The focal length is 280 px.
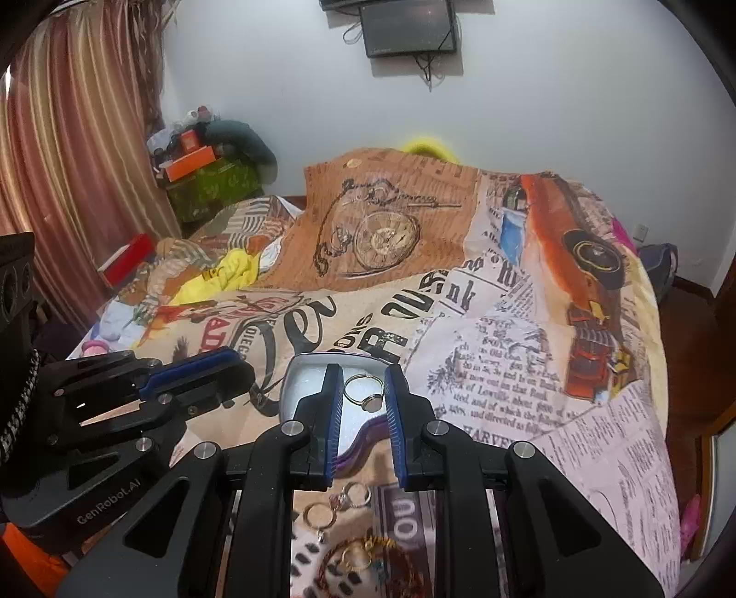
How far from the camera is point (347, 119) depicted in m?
1.208

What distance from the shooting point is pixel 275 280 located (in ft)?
1.874

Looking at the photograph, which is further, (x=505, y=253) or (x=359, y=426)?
(x=505, y=253)

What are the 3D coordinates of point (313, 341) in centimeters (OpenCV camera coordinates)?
(-4.9, 4.2, 30.9)

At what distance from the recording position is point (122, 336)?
0.576 metres

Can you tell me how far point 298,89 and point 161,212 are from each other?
1.116m

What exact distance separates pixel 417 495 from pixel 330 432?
0.135 meters

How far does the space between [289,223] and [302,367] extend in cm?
82.9

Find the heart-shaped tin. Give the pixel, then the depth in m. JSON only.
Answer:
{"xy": [305, 384], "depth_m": 0.222}

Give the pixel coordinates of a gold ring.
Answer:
(363,394)

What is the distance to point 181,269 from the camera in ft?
2.555

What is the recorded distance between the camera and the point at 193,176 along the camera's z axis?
1215 mm

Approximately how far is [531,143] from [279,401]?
1372mm

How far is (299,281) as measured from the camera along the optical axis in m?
0.543

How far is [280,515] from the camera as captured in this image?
0.157 feet

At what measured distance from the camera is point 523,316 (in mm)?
303

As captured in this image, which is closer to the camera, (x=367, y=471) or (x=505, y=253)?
(x=367, y=471)

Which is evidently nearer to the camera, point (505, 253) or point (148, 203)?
point (505, 253)

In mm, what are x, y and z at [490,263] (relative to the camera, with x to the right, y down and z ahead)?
(185, -56, 367)
